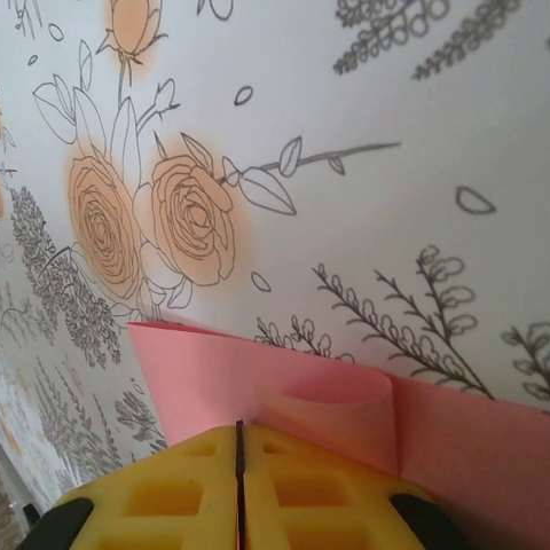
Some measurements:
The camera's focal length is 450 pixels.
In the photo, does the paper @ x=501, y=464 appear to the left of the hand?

no

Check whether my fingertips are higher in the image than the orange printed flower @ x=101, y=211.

no

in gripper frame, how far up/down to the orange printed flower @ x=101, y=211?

up 0.038 metres

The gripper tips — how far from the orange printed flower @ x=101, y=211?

0.067 metres

